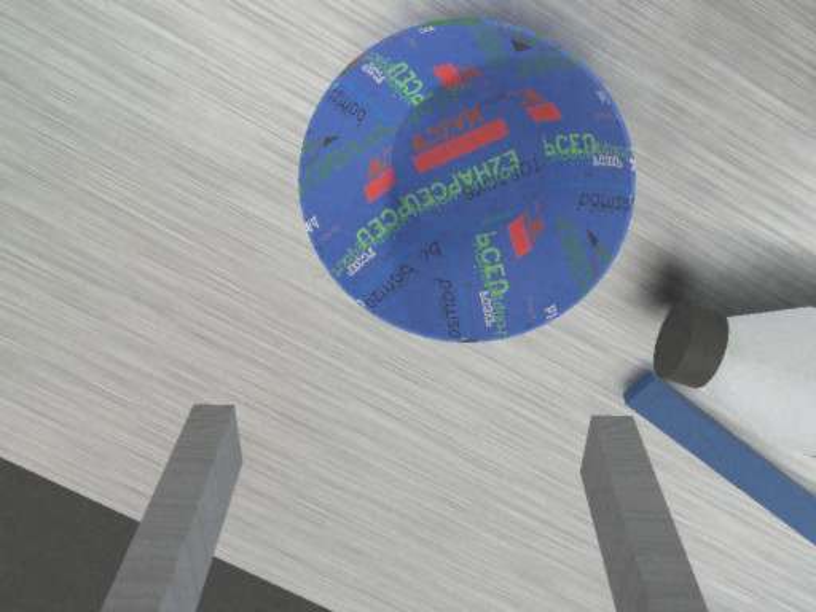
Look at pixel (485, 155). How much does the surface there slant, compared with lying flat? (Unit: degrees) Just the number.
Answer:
0
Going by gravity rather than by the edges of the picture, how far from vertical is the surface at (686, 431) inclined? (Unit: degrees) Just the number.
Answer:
90
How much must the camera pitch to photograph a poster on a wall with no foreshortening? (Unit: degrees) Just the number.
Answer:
61
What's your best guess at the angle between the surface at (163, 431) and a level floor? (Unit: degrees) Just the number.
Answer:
0
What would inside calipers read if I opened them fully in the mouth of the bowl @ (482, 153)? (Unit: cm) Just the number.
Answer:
10.4
